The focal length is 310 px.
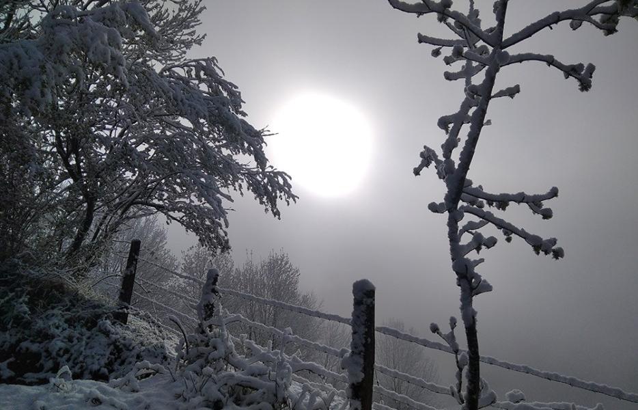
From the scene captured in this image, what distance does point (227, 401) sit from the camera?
2865 mm

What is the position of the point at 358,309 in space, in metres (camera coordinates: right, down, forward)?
(0.34, 0.89, 2.62)

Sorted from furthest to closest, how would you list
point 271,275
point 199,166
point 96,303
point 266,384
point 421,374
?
point 421,374 > point 271,275 > point 199,166 > point 96,303 > point 266,384

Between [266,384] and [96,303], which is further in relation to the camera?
[96,303]

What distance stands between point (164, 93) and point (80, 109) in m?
1.49

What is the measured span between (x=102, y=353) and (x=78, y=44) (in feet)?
13.6

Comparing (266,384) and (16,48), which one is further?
(16,48)

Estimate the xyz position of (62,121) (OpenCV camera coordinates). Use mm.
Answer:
(-4329, -1412, 5188)

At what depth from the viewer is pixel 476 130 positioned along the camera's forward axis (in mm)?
2014

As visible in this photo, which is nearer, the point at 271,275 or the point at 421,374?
the point at 271,275

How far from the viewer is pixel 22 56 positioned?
379 centimetres

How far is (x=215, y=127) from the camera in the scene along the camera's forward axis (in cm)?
716

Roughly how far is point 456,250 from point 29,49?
17.6ft

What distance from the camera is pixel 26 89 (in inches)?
152

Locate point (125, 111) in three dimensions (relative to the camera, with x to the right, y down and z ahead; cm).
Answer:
(-438, -212, 695)

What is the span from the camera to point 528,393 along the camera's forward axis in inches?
1772

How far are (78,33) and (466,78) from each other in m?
4.66

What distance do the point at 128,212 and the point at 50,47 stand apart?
20.6ft

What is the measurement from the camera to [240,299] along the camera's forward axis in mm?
18969

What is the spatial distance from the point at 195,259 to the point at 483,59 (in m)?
22.4

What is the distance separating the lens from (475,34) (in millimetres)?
2018

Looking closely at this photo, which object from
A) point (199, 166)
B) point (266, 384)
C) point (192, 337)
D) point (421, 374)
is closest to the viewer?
point (266, 384)

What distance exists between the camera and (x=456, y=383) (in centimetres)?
201
